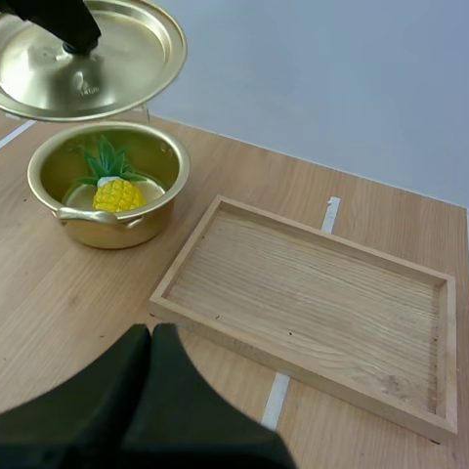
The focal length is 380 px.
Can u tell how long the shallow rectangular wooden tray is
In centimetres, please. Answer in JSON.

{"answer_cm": 26.0}

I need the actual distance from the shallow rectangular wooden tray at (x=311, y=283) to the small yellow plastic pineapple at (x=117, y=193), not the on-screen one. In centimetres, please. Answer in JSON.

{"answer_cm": 21.5}

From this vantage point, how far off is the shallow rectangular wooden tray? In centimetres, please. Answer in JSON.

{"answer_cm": 38.0}

